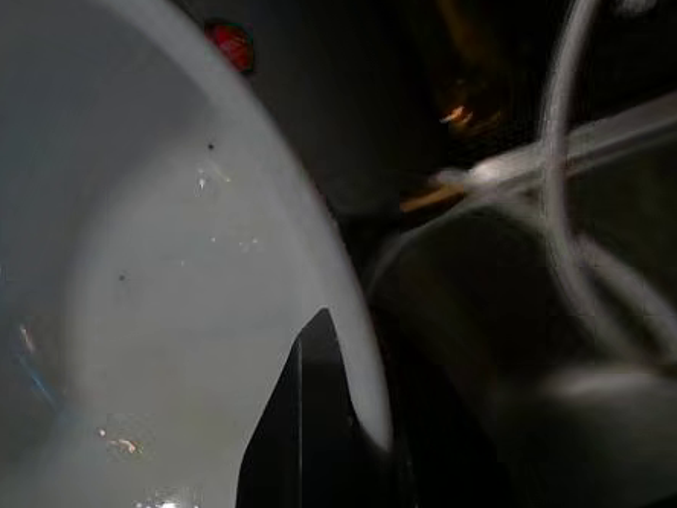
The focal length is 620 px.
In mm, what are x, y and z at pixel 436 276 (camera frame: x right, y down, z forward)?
(70, 16, 446)

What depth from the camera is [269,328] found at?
0.381 ft

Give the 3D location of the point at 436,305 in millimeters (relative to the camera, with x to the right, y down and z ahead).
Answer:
(70, 37, 448)

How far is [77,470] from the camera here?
145mm

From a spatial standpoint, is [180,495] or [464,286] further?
[464,286]

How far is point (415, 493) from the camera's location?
2.58 inches

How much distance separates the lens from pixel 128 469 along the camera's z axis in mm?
142

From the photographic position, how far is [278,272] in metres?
0.111

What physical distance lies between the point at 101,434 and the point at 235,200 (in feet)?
0.238

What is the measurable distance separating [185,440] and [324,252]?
82 millimetres

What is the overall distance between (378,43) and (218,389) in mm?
334

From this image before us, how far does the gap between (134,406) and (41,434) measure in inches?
1.12

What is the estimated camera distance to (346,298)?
72 millimetres

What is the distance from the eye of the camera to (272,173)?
69 mm

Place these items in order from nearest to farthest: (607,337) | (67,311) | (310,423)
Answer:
(310,423) < (67,311) < (607,337)

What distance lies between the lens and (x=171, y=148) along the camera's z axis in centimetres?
11.5

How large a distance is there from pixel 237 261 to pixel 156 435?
0.051 metres

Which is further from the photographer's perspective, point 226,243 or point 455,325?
point 455,325

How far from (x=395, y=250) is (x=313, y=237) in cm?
38.1

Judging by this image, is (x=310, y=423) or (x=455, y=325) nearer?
(x=310, y=423)

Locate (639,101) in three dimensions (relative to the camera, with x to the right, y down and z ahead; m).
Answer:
(0.186, -0.095, 0.385)

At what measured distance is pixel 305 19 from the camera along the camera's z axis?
1.252 ft

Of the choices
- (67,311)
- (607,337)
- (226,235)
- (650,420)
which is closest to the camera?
(226,235)
